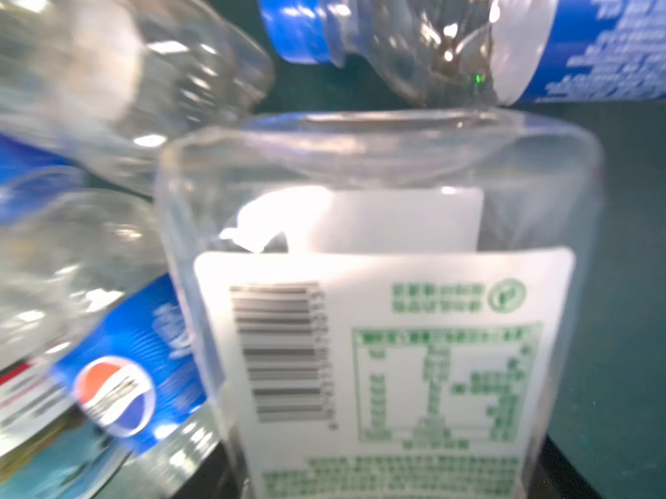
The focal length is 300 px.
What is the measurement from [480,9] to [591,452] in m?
0.186

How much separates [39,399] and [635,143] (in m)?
0.250

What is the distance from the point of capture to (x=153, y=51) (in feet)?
0.274

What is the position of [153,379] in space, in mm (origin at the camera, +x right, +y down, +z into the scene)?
(-57, 39, 109)

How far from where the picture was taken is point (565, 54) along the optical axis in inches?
2.40

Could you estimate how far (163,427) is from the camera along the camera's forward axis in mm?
113

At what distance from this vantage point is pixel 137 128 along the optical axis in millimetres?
87

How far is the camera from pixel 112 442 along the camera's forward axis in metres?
0.160

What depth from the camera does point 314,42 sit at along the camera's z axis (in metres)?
0.087

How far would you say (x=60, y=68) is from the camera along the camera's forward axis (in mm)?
84

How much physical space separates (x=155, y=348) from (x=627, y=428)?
201mm

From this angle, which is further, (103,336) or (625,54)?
(103,336)

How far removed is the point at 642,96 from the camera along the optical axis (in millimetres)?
68

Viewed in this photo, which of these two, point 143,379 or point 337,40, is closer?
point 337,40

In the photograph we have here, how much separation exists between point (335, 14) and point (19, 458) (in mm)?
185

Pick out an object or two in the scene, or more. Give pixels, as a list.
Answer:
- white label (382, 348)
- clear plastic bottle (112, 384)

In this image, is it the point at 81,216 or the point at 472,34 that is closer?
the point at 472,34

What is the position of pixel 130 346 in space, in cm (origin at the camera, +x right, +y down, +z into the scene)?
(-6.3, 2.8, 10.8)
